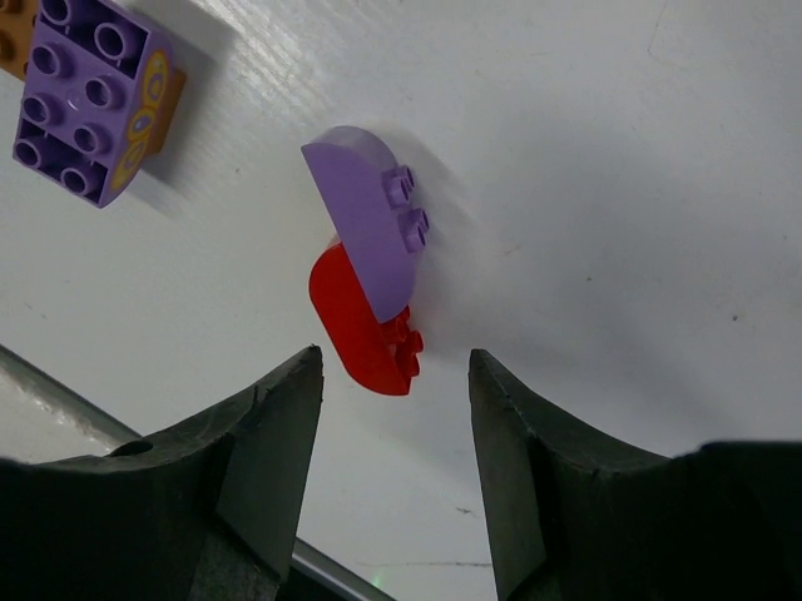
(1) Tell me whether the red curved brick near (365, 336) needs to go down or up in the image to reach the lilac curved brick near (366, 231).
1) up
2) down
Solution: 1
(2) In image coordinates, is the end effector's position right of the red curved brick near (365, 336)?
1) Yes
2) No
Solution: 1
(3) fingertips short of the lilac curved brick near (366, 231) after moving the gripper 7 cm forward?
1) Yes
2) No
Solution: 2
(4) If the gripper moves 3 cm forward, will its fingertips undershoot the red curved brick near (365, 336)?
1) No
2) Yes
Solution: 1
